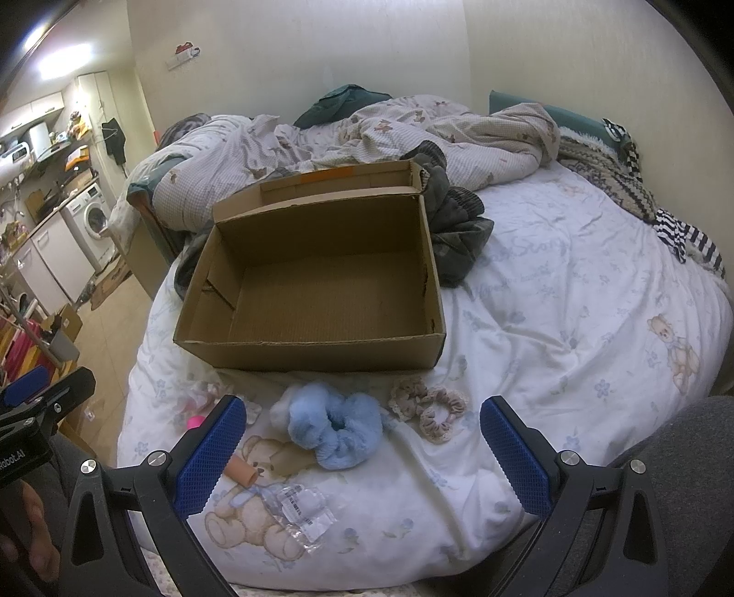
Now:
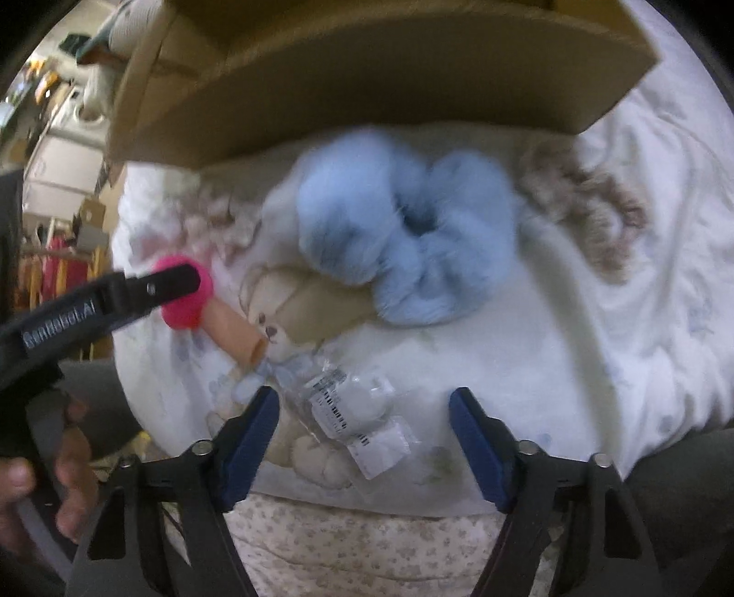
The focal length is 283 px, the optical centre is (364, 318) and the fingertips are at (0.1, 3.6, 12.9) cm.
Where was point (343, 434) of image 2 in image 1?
[298, 519]
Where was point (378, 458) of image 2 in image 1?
[317, 530]
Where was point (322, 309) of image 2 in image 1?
[291, 459]
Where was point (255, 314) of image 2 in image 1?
[251, 461]
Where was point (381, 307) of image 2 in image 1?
[319, 459]
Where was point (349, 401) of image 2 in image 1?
[303, 500]
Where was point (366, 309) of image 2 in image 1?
[312, 460]
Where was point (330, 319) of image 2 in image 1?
[294, 464]
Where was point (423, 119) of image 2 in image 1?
[346, 370]
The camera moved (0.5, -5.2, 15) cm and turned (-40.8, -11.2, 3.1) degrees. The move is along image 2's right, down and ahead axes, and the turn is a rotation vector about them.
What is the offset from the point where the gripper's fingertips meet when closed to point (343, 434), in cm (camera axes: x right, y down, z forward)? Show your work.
In image 1: (298, 519)
Lens distortion: too large to triangulate
Depth by eye ≈ 12.6 cm
Right of the camera ≈ -1.0 cm
Down from the camera ≈ 5.5 cm
From the fingertips = (right, down, depth) - fingertips = (-1.0, 5.5, 12.6) - (0.1, 3.6, 12.9) = (-1.1, 1.9, -0.3) cm
Between the fingers? maybe
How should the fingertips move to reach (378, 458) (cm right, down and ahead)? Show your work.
In image 1: (317, 530)
Lens distortion: too large to triangulate
Depth by eye ≈ 12.0 cm
Right of the camera ≈ 0.6 cm
Down from the camera ≈ 6.5 cm
From the fingertips = (right, down, depth) - fingertips = (0.6, 6.5, 12.0) - (0.1, 3.6, 12.9) = (0.5, 2.9, -0.9) cm
Between the fingers? no
